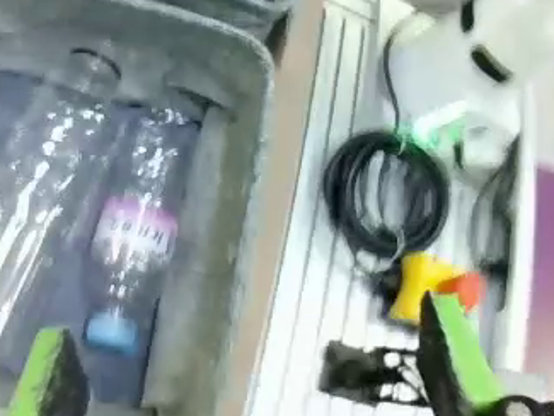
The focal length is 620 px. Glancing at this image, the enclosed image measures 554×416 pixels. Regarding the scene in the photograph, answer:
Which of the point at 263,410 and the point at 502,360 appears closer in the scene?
the point at 263,410

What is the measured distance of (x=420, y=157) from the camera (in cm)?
73.6

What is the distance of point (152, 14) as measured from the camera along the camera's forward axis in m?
0.383

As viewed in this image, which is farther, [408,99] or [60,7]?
[408,99]

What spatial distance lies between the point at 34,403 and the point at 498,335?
724 millimetres

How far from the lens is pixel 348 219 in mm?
684

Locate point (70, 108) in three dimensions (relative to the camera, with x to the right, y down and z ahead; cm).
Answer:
(-15.3, -7.3, 43.8)

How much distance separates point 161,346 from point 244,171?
13.4 centimetres

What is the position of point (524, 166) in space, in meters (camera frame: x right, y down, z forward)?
(0.337, -0.052, 0.797)

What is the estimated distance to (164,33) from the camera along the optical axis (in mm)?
405

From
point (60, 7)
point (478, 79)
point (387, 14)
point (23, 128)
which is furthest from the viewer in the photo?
point (387, 14)

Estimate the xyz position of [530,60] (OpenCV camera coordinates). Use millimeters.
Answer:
(273, -152, 610)

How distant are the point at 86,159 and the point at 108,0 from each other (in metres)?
0.122

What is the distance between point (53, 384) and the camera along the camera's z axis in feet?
0.393

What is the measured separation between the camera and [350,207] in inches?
26.90

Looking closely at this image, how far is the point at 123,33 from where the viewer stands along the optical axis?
408 millimetres

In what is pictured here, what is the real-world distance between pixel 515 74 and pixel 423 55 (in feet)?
0.395

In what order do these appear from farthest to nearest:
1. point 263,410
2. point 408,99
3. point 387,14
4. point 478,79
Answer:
point 387,14 > point 408,99 > point 478,79 > point 263,410

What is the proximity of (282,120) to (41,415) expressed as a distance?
442mm

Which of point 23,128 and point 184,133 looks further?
point 184,133

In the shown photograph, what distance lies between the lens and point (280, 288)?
65.2 centimetres

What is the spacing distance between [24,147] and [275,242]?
21.1 cm

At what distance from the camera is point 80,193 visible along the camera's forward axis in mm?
429
